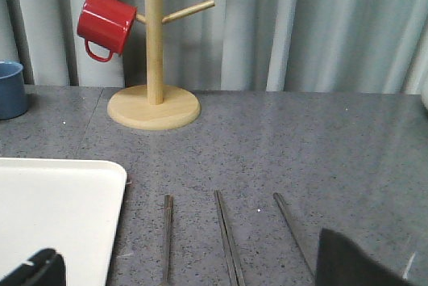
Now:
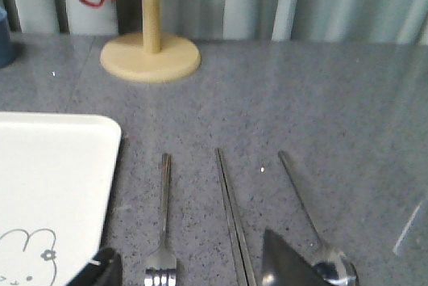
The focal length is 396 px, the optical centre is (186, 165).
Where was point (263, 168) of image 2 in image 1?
[259, 209]
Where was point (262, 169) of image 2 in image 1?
[258, 210]
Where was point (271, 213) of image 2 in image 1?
[267, 251]
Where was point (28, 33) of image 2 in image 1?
[41, 86]
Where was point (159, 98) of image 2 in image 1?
[161, 144]
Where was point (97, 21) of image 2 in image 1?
[105, 74]
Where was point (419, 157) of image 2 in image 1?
[406, 199]
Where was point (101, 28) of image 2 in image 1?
[109, 81]
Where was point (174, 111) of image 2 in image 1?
[176, 156]
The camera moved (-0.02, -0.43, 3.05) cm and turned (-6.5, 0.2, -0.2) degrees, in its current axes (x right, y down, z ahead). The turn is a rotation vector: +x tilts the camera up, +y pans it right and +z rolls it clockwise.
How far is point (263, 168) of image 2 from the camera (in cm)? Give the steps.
Match in image 1: (259, 209)
Lens distortion: small
With the camera's turn undone = (259, 209) rotated by (6.5, -0.2, 0.2) degrees = (257, 164)
Shift in x = 257 − 263 = -6 px, too small to triangulate
Depth ≈ 41.7 cm
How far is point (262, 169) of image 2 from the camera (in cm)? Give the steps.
Match in image 1: (258, 210)
Lens distortion: small
With the camera's turn undone = (258, 210) rotated by (6.5, -0.2, 0.2) degrees = (256, 165)
Shift in x = 256 − 262 = -6 px, too small to triangulate
Depth ≈ 41.6 cm
